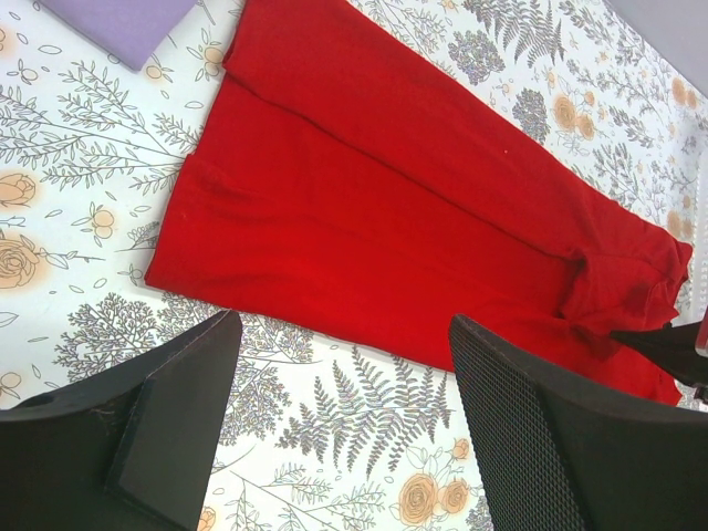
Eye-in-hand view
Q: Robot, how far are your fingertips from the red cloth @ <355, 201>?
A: 8 inches
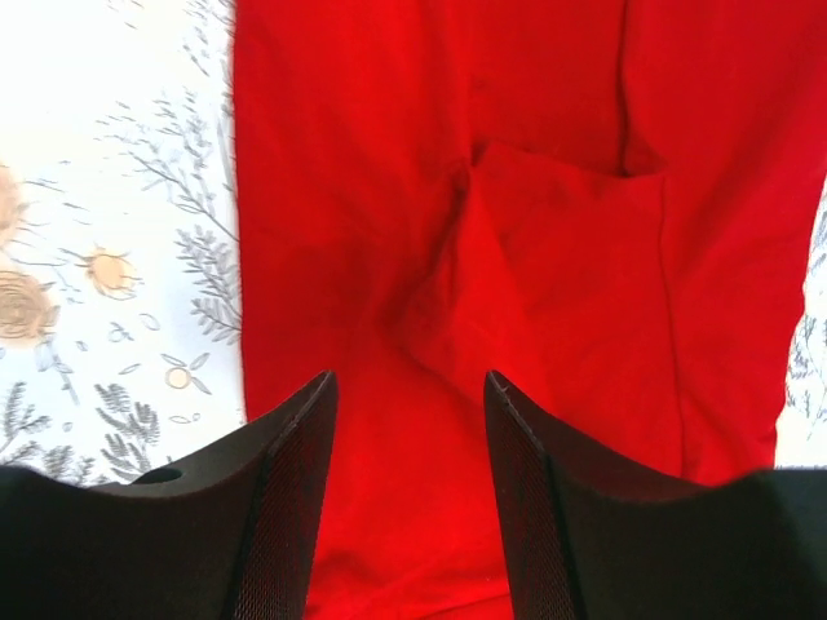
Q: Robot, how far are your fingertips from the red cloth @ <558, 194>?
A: 4 inches
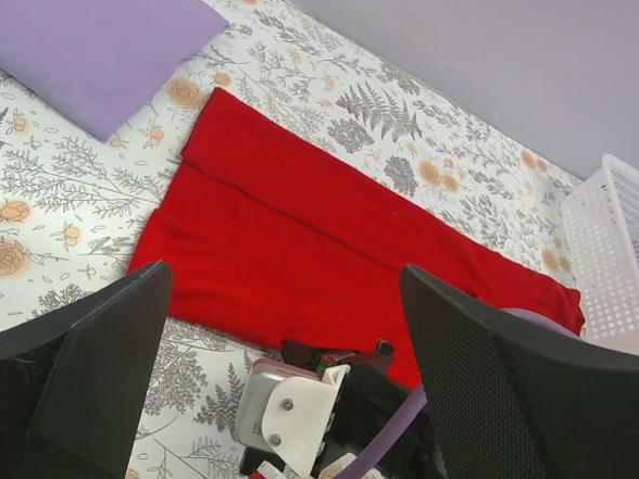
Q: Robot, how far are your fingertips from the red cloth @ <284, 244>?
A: 11 inches
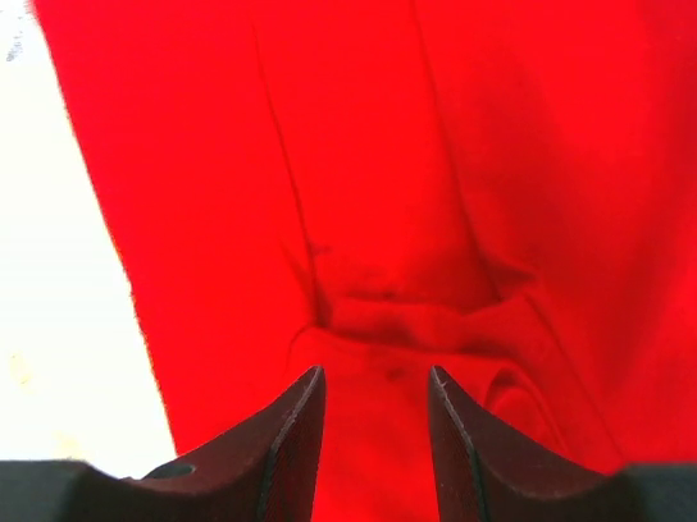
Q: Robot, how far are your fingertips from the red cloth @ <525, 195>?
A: 3 inches
